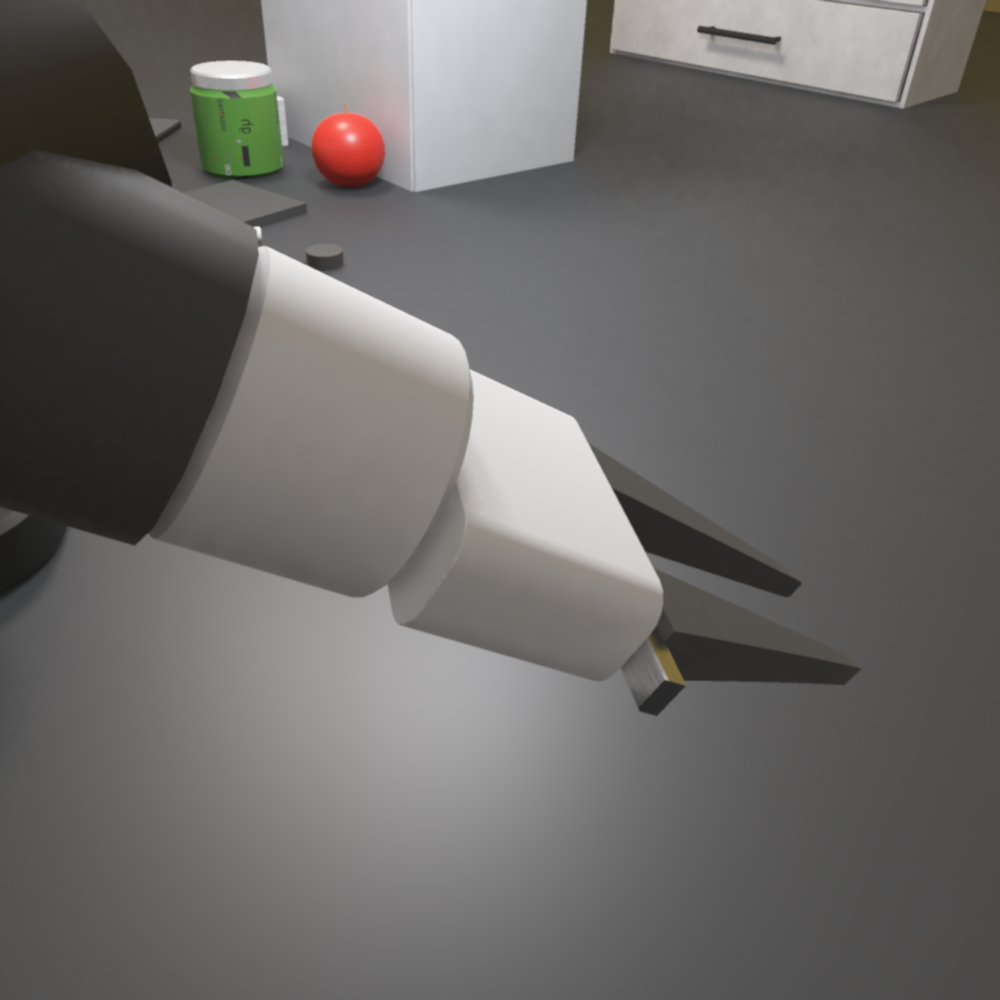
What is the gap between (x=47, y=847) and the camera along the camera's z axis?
30.1 centimetres

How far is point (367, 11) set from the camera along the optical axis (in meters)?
0.868

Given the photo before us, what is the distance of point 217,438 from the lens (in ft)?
0.493

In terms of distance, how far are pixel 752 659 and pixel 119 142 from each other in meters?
0.176

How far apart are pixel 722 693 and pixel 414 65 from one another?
71.3cm

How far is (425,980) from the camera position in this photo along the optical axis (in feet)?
0.886

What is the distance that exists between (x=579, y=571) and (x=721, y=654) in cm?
5.3

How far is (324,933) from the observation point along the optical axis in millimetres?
281

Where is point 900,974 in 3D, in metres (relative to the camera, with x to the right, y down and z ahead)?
(0.126, 0.149, 0.277)

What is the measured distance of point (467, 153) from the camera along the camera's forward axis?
93.6 cm

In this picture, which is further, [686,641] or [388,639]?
[388,639]

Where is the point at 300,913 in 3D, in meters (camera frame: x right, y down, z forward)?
(-0.065, 0.134, 0.286)

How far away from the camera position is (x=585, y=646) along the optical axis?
0.186 m

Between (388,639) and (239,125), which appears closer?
(388,639)

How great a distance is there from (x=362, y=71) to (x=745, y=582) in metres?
0.821

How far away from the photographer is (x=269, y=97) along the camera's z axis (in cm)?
90.1

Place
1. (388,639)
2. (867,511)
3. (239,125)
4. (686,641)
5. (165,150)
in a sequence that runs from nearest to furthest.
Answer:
(686,641), (388,639), (867,511), (239,125), (165,150)
